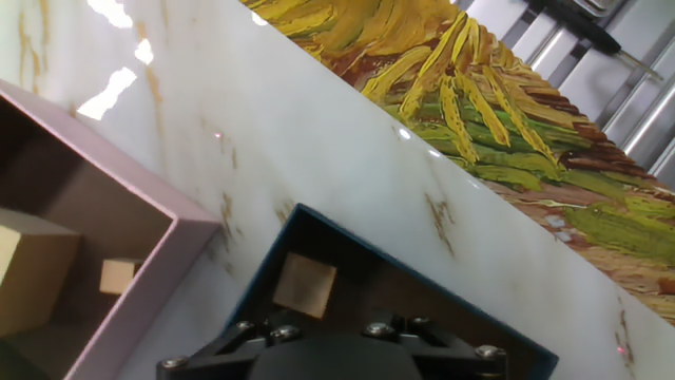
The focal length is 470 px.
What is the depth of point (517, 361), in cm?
29.2
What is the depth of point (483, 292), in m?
0.302
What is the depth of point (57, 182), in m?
0.319
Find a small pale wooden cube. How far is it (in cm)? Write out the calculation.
Pixel: (304, 285)
Edge pixels: (296, 310), (313, 261)
Size in pixels = √((313 − 296)² + (310 − 261)²) = 52 px
Actual size ≈ 3.0 cm
Distance = focal length × actual size ÷ size in pixels = 470 × 3.0 ÷ 52 = 27.1 cm
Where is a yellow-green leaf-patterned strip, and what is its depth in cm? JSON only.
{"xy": [506, 116], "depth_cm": 31.2}
